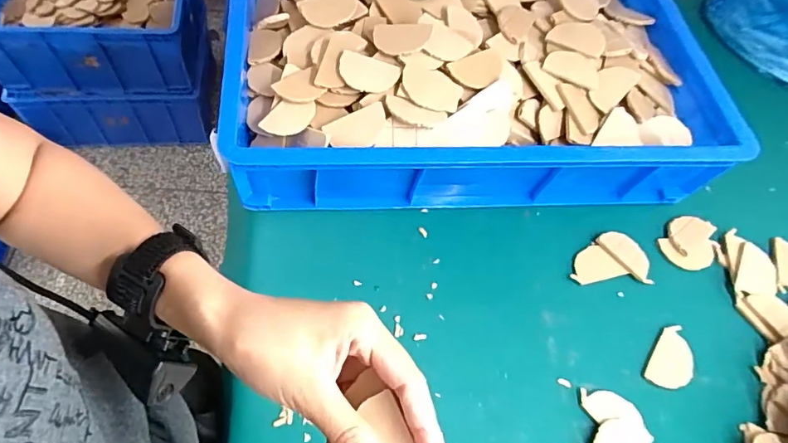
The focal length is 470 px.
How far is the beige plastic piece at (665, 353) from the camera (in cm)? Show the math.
Edges: (668, 326), (668, 389)
Physical size: about 7.2 cm
Size in the image = 389 - 326 = 63 px
Distance from the camera = focal length * physical size / size in the image = 470 * 7.2 / 63 = 53.7 cm
